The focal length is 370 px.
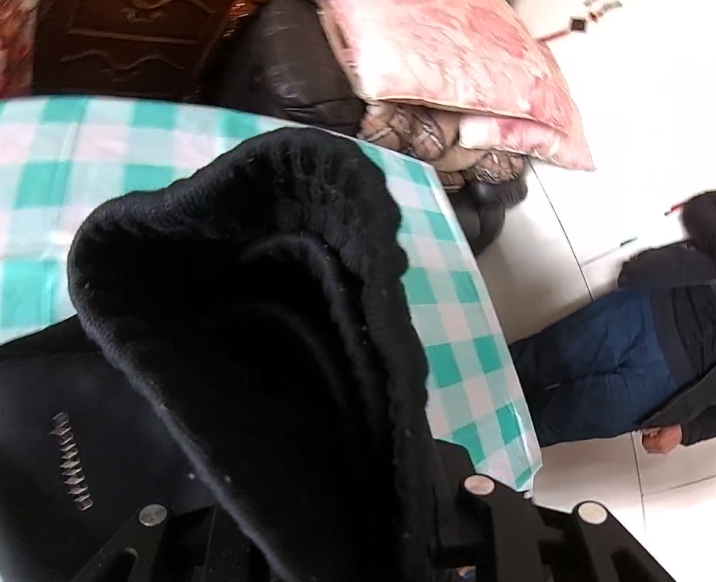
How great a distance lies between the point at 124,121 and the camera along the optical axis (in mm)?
326

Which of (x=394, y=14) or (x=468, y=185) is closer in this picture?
(x=394, y=14)

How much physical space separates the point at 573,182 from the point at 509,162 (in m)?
0.273

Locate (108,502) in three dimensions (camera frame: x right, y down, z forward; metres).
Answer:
(-0.171, 0.136, 0.179)

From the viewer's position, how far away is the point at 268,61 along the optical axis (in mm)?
637

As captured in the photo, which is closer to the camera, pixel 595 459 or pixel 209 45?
pixel 209 45

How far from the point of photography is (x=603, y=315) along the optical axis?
0.780m

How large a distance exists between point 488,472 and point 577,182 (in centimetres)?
97.9

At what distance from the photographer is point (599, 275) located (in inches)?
38.07

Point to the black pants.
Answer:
(256, 313)

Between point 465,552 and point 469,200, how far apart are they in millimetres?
1111

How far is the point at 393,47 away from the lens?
605 mm

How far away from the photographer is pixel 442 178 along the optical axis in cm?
91.3

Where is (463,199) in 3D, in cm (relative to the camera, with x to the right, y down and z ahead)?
(31.1, -27.6, 106.0)

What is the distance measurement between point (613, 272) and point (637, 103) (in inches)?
22.59

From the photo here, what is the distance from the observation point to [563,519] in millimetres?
64

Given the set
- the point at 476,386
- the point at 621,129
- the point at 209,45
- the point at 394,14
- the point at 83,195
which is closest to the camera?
the point at 83,195

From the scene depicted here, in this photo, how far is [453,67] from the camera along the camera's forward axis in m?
0.636
